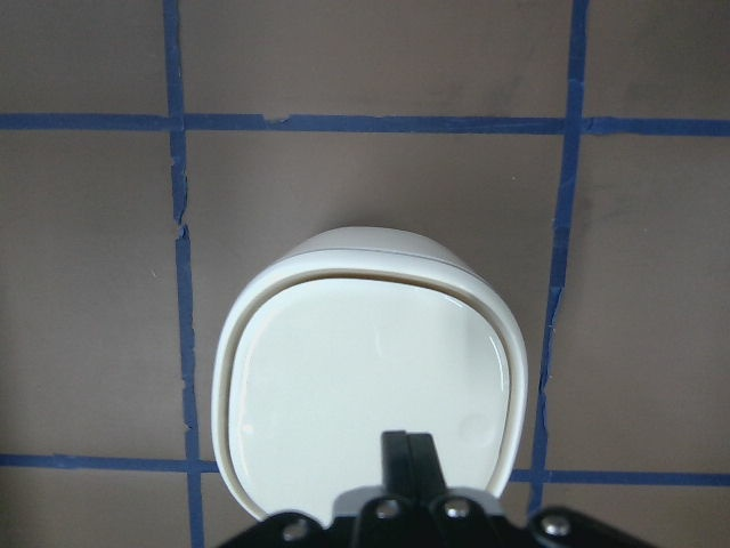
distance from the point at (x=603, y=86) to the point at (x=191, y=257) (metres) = 0.276
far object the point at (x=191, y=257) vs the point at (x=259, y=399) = point at (x=191, y=257)
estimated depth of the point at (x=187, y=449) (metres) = 0.374
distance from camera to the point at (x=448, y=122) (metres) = 0.319
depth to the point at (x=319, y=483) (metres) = 0.221
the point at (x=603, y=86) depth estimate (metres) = 0.312
